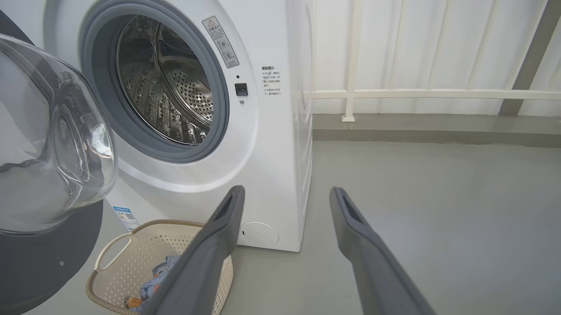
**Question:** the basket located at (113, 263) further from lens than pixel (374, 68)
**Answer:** no

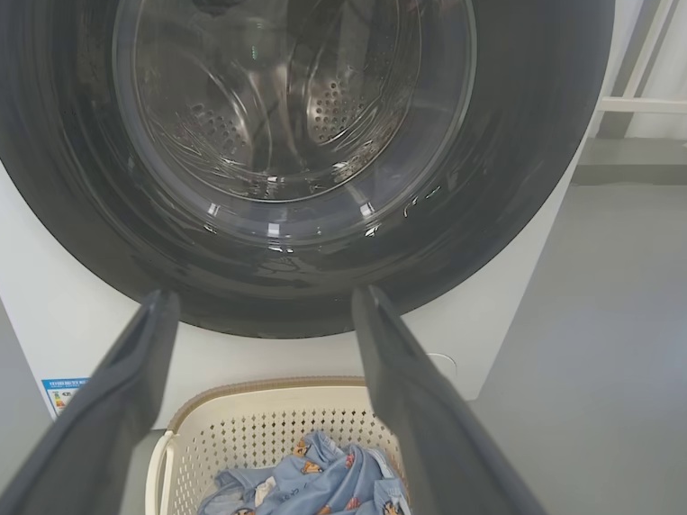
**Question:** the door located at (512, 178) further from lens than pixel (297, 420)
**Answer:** no

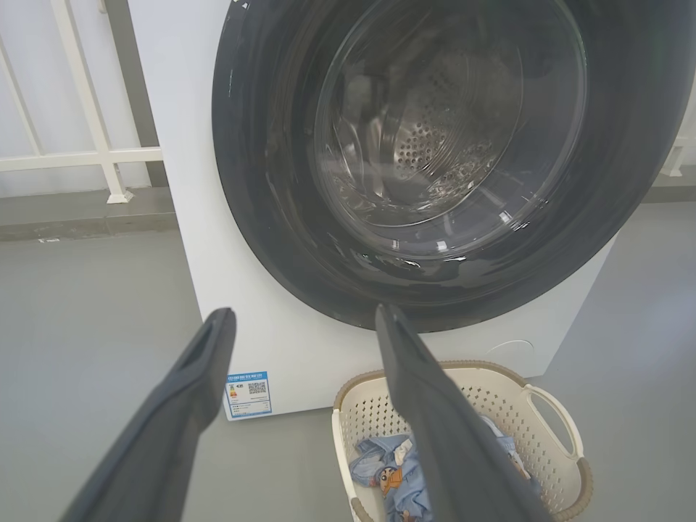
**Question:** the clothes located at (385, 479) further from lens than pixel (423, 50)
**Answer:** yes

